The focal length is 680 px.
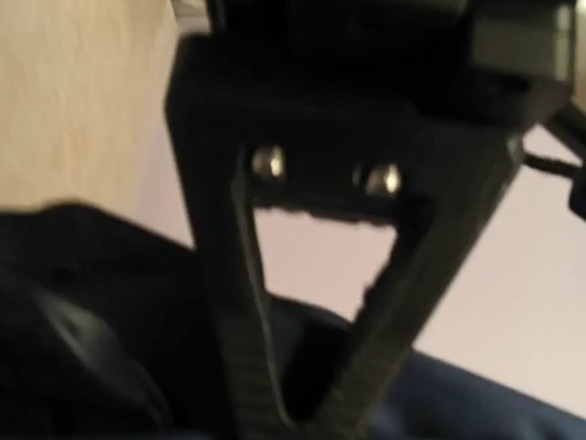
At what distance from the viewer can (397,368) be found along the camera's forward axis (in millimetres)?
124

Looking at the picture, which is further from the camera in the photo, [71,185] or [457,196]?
[71,185]

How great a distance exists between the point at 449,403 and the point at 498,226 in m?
0.653

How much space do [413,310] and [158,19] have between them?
2.491 feet

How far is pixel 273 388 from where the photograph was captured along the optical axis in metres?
0.124

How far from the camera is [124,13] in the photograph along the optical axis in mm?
691

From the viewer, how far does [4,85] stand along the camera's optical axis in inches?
18.21

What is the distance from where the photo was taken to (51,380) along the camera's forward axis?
5.36 inches

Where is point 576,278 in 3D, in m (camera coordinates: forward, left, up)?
(0.733, -0.321, -0.064)

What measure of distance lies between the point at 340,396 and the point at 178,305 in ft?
0.159

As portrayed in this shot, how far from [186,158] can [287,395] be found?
0.170 feet

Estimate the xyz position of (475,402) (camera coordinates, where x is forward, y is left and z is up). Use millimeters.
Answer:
(144, -40, -40)

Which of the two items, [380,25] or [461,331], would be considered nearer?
[380,25]

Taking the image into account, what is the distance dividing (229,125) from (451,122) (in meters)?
0.039

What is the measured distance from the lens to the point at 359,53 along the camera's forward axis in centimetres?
11.5

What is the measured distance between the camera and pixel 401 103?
11.8cm

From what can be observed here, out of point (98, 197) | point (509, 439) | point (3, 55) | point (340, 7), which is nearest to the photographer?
point (340, 7)

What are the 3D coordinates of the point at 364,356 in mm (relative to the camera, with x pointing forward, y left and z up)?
(124, -13, -25)

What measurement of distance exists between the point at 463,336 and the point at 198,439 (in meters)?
0.618

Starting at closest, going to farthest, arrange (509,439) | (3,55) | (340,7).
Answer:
(340,7)
(509,439)
(3,55)

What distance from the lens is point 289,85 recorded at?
4.61 inches

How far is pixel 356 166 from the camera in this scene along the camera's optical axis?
12.2cm
